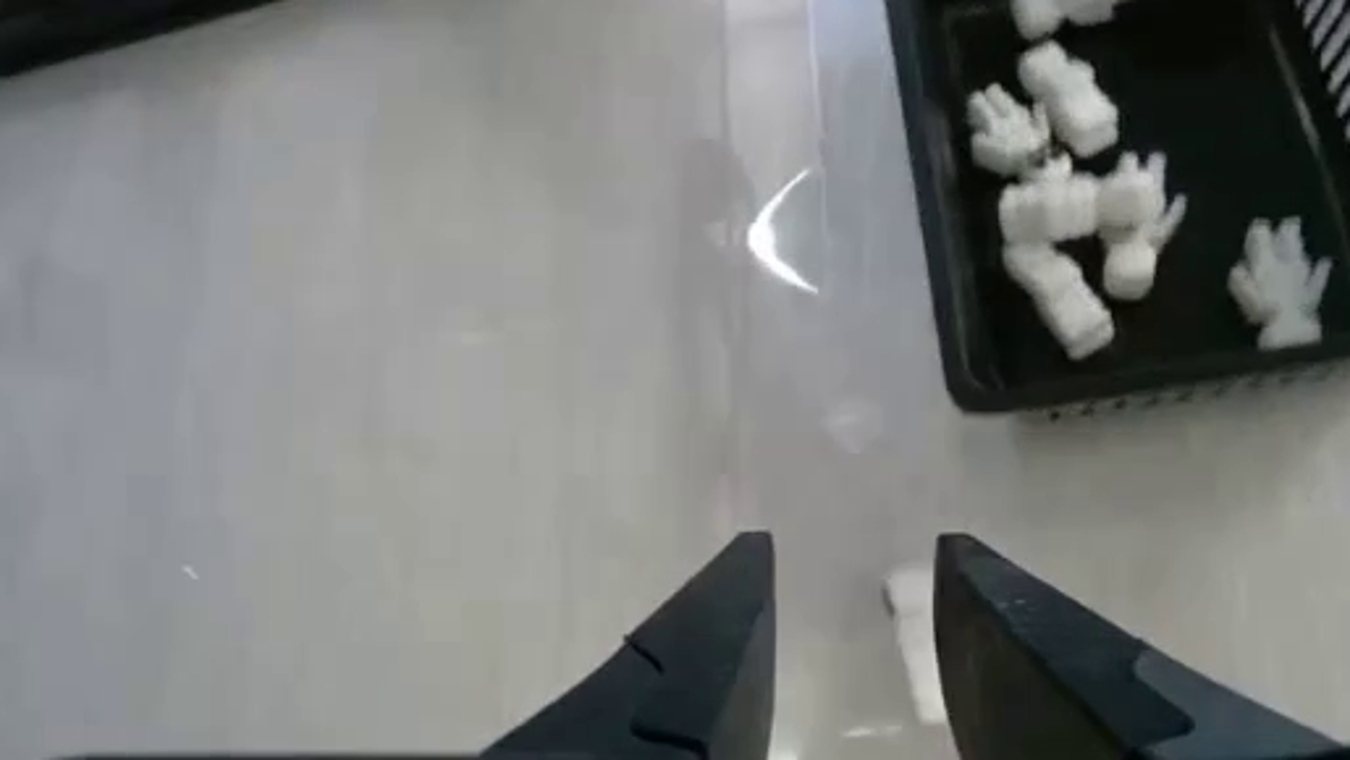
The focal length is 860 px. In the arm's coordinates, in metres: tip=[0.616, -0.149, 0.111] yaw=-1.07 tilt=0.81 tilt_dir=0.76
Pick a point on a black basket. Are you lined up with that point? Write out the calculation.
Black basket: at (1348, 98)
Where the gripper would land if lowered straight down: (946, 686)
Offset right in the image ≈ 0.104 m
Offset up in the image ≈ 0.126 m
Image right, in the arm's axes = (cos(yaw), sin(yaw)) = (cos(-1.07), sin(-1.07)) = (0.480, -0.877)
Image up, in the arm's axes = (-sin(yaw), cos(yaw)) = (0.877, 0.480)
Move = offset right × image right + offset up × image up = 0.104 × (0.480, -0.877) + 0.126 × (0.877, 0.480) = (0.160, -0.031) m
Goal = tip + move = (0.616, -0.149) + (0.160, -0.031) = (0.776, -0.180) m
Length of the move = √(0.160² + (-0.031)²) = 0.163 m
Lined up (within 0.02 m)? 0.163 ≥ 0.02, so no
